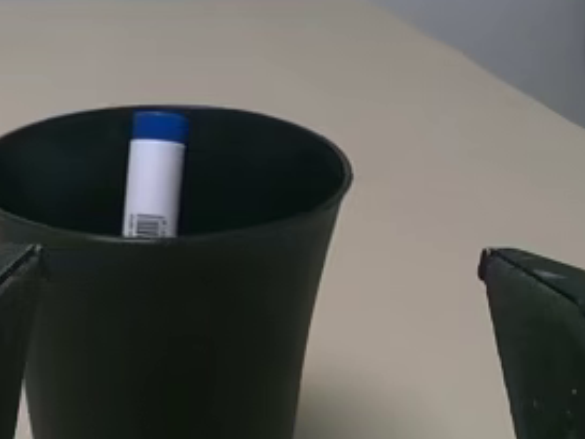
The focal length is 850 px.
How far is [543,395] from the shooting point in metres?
0.108

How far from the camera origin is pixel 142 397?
0.169 meters

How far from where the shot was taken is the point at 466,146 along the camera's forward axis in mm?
565

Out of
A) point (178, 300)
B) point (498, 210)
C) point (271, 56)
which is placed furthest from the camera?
point (271, 56)

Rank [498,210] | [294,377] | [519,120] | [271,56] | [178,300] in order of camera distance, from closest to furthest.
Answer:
[178,300], [294,377], [498,210], [519,120], [271,56]

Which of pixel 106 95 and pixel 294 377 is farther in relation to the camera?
pixel 106 95

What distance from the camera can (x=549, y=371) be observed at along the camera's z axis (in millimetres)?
107

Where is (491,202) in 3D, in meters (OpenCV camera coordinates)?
(0.107, -0.010, 0.480)

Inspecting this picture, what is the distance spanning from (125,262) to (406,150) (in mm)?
416

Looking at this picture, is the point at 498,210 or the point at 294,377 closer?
the point at 294,377

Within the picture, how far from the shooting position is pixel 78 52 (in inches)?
30.19

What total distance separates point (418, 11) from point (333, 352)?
4.378 ft

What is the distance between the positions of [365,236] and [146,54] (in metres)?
0.410

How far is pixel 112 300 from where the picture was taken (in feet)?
0.506

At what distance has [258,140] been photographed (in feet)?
0.719

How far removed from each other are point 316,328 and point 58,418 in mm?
178

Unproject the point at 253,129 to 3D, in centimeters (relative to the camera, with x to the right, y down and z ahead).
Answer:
(-1.0, -2.3, 21.9)

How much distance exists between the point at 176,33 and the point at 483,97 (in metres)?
0.337

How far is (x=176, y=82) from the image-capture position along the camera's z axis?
2.233ft

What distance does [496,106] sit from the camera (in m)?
0.654

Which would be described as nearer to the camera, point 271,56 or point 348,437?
point 348,437

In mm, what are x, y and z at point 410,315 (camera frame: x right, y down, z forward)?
(48, 40, 361)

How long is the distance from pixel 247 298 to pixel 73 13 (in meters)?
0.855
